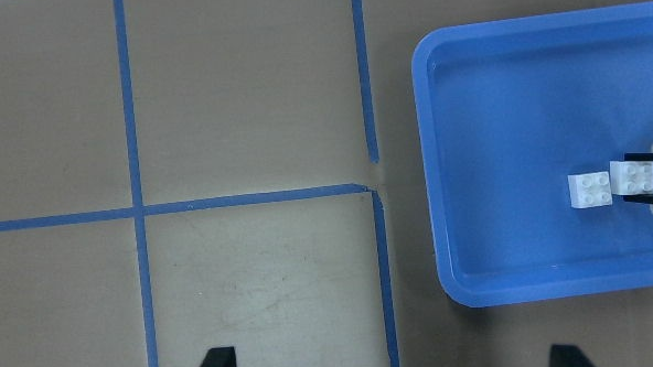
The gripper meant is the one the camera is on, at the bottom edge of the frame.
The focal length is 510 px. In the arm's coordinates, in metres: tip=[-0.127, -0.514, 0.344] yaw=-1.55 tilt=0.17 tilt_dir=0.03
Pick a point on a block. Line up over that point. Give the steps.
Block: at (589, 189)
Spot straight below the gripper: (372, 244)
Offset right in the image ≈ 0.209 m
Offset up in the image ≈ 0.052 m
Image right, in the arm's axes = (cos(yaw), sin(yaw)) = (cos(-1.55), sin(-1.55)) = (0.021, -1.000)
Image up, in the arm's axes = (-sin(yaw), cos(yaw)) = (1.000, 0.021)
Move = offset right × image right + offset up × image up = 0.209 × (0.021, -1.000) + 0.052 × (1.000, 0.021) = (0.056, -0.208) m
New position = tip + move = (-0.127, -0.514) + (0.056, -0.208) = (-0.071, -0.722) m
Length of the move = √(0.056² + (-0.208)²) = 0.215 m
Lined up to begin with (within 0.02 m)? 0.215 ≥ 0.02, so no
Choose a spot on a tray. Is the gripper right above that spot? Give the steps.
Tray: at (531, 100)
Spot straight below the gripper: (372, 244)
Offset right in the image ≈ 0.161 m
Offset up in the image ≈ 0.141 m
Image right, in the arm's axes = (cos(yaw), sin(yaw)) = (cos(-1.55), sin(-1.55)) = (0.021, -1.000)
Image up, in the arm's axes = (-sin(yaw), cos(yaw)) = (1.000, 0.021)
Move = offset right × image right + offset up × image up = 0.161 × (0.021, -1.000) + 0.141 × (1.000, 0.021) = (0.144, -0.158) m
New position = tip + move = (-0.127, -0.514) + (0.144, -0.158) = (0.017, -0.672) m
Length of the move = √(0.144² + (-0.158)²) = 0.214 m
Lined up (within 0.02 m)? 0.214 ≥ 0.02, so no
